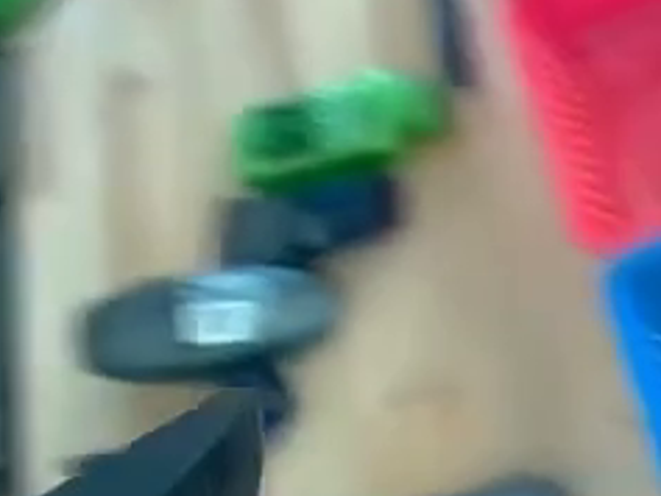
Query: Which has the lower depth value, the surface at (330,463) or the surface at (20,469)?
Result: the surface at (330,463)
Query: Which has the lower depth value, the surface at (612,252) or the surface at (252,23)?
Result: the surface at (612,252)
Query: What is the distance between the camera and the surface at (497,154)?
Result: about 358 mm
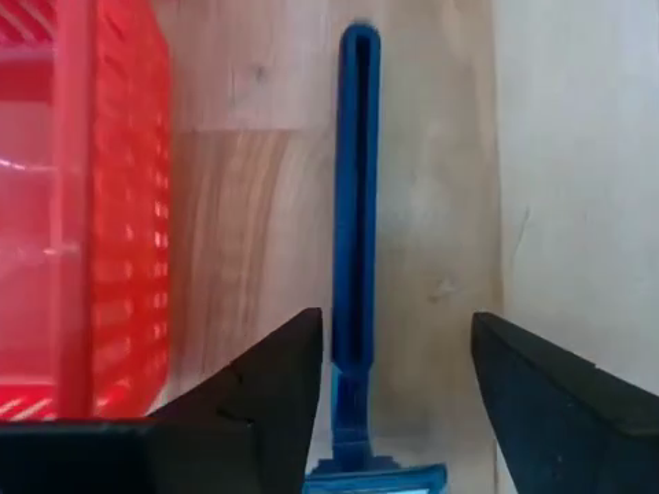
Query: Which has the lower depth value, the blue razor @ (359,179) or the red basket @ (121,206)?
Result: the red basket
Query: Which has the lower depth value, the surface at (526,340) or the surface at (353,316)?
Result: the surface at (526,340)
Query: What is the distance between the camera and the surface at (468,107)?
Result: about 114 mm
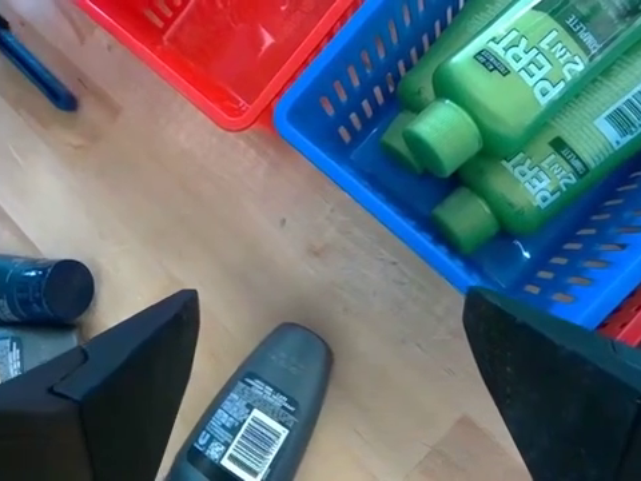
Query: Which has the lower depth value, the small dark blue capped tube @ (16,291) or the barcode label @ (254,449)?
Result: the barcode label
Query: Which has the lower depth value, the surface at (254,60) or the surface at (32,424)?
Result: the surface at (32,424)
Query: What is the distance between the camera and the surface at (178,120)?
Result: about 216 mm
